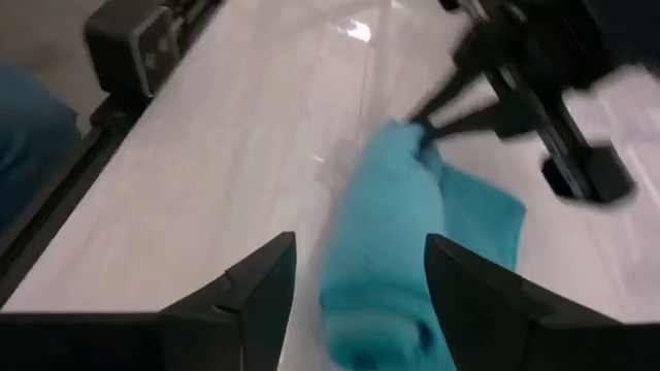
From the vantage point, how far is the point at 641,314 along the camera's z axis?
0.779ft

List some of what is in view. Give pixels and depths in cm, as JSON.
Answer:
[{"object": "thick roll", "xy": [384, 242], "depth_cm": 15.7}]

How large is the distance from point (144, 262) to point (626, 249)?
0.35 metres

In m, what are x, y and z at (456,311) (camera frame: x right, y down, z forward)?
(0.031, 0.031, 0.083)

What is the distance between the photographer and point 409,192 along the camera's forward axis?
0.588 feet

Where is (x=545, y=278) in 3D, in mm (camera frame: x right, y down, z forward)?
(149, 64, 231)

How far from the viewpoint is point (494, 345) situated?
68 millimetres

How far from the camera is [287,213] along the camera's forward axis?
0.662ft

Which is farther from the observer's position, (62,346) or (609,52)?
(609,52)

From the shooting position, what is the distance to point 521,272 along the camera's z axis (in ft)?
0.75

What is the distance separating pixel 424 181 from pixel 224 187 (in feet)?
0.38

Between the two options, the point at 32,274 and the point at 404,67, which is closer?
the point at 32,274

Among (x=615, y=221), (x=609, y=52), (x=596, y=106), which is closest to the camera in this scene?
(x=609, y=52)

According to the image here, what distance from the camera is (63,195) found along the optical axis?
0.17m

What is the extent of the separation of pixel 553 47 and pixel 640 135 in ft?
1.07

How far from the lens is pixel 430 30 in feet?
1.26

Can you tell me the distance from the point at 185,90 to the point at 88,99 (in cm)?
6.2

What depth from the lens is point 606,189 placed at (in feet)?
0.59
